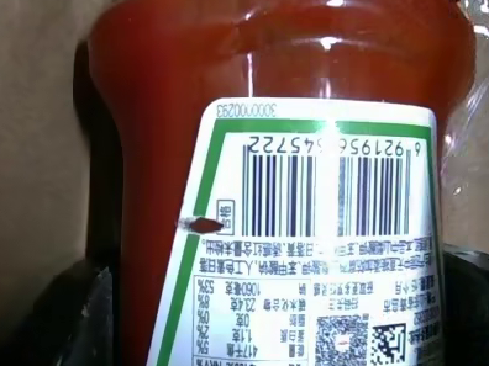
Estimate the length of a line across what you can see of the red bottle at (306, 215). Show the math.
True span ~ 4.9 cm
Endpoints: (124, 215), (437, 215)
Apparent span = 437 - 124 = 313 px
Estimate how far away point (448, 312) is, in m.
0.081
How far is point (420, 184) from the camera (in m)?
0.073
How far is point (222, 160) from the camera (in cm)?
6.7
